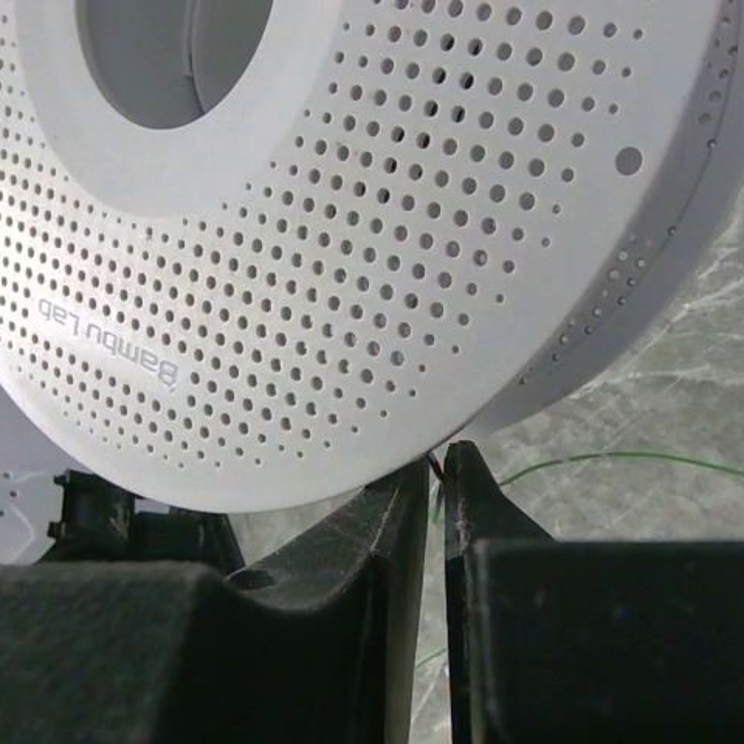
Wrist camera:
- In this wrist-cam shot, is the white perforated plastic spool at (262, 278) right of the fingers? Reply YES or NO.
- NO
